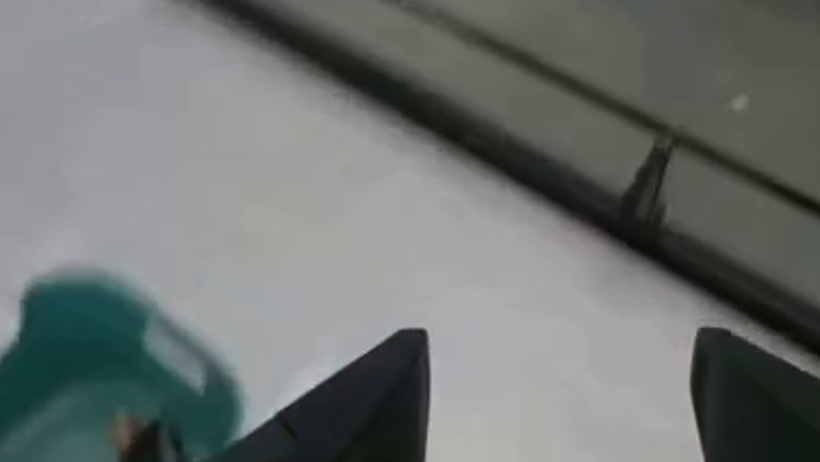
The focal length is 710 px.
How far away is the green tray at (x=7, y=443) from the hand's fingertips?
It measures 26.9 centimeters.
